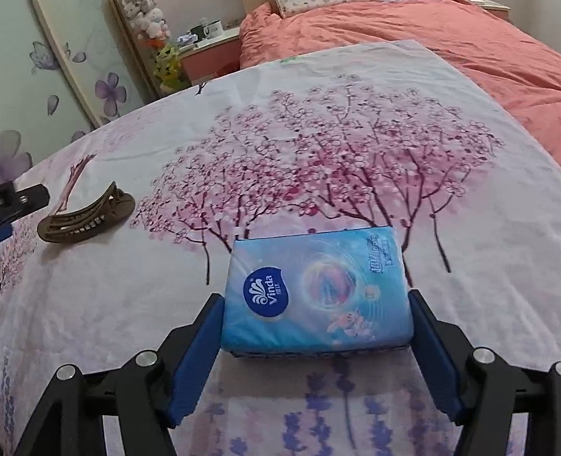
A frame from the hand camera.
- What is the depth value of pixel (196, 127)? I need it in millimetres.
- That's 264 millimetres.
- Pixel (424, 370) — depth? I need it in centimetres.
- Pixel (424, 370) sits about 8.3 centimetres away.
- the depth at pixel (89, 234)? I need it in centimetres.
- Depth: 20.8 centimetres.
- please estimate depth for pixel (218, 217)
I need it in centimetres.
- 18.0 centimetres from the camera.
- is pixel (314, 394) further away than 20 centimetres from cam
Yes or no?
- no
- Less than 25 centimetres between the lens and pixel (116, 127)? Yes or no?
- no
